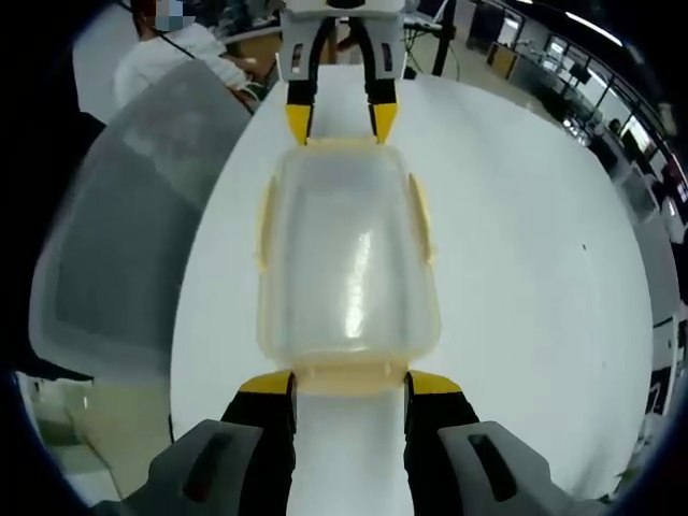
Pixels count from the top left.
[request] Given the spot at pixel (213, 275) and the spot at pixel (380, 454), return the one closer to the camera.
[reply] The spot at pixel (380, 454).
[request] I'm wondering how far the spot at pixel (213, 275) is from the spot at pixel (345, 290). (in centimeters)
[reply] 14.7 centimetres.
[request] depth check: the spot at pixel (315, 138) beyond the spot at pixel (373, 297)? Reply YES or NO.
[reply] YES.
[request] How far do you reckon the spot at pixel (315, 138) is from the spot at pixel (373, 297)? (in centimeters)
[reply] 24.5 centimetres.
